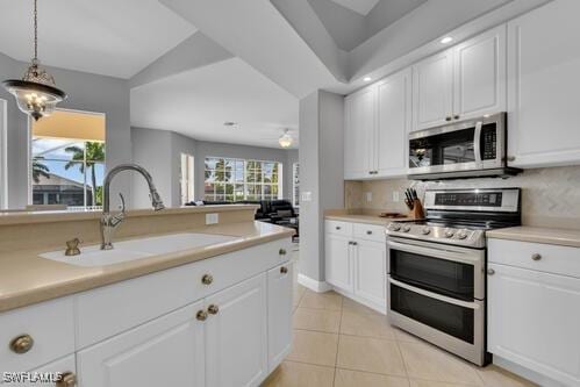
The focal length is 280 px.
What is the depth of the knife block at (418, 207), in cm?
269.9
